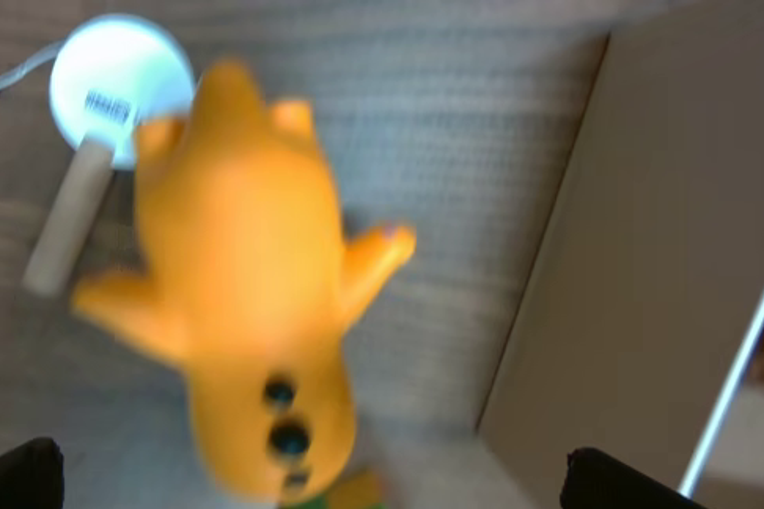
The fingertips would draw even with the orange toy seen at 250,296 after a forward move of 64 mm.
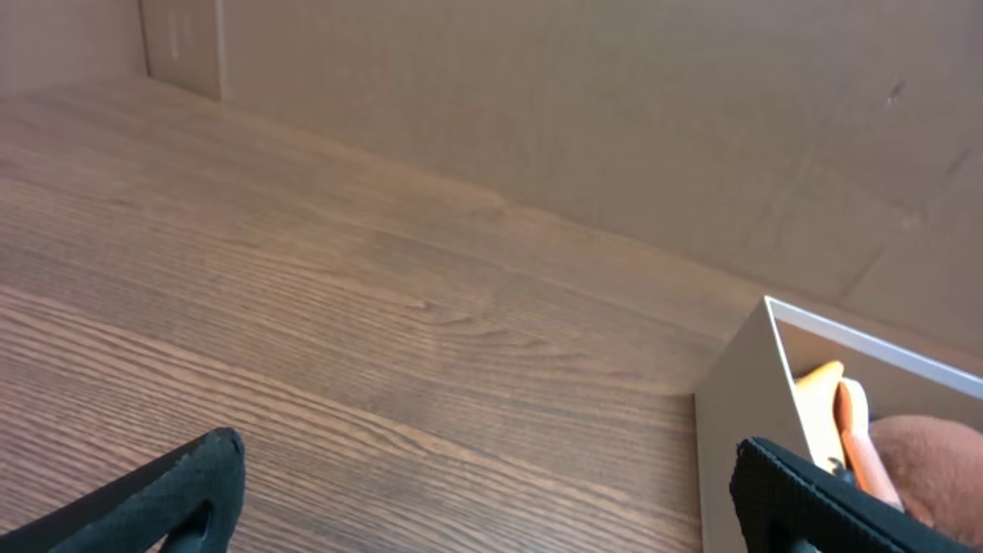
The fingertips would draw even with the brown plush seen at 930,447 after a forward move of 156 mm.
